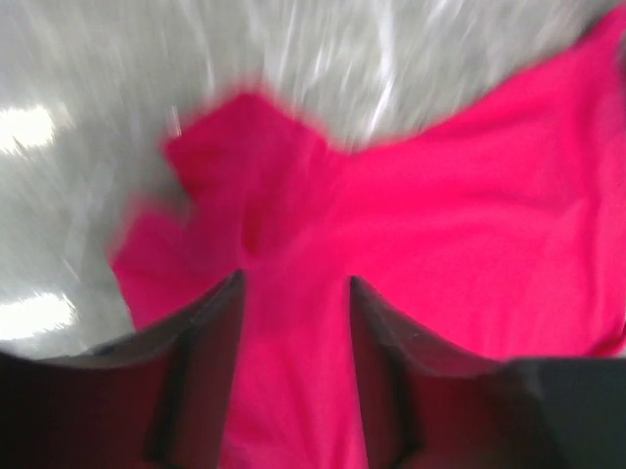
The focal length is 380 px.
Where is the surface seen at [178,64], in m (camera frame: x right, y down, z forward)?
(-0.071, -0.091, 0.202)

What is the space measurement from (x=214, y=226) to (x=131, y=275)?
5.1 cm

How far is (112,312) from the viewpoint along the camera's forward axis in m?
0.211

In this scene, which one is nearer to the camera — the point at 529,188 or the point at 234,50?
the point at 234,50

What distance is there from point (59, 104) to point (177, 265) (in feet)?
0.315

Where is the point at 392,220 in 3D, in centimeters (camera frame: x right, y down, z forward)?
(6.1, -1.3, 28.8)

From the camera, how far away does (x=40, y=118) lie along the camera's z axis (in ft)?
0.585

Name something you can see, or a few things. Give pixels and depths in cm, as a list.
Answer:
- short sleeve [210,171]: 20.8 cm

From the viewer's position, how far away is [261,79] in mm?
224

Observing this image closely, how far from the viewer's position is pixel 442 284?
0.332 meters

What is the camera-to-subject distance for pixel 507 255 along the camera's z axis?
367 mm

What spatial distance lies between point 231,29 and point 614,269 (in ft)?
1.664

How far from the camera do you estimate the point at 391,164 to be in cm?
27.8

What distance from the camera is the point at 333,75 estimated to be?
246 mm

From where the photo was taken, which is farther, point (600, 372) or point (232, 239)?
point (232, 239)

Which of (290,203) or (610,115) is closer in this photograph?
(290,203)

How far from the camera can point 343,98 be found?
0.253m
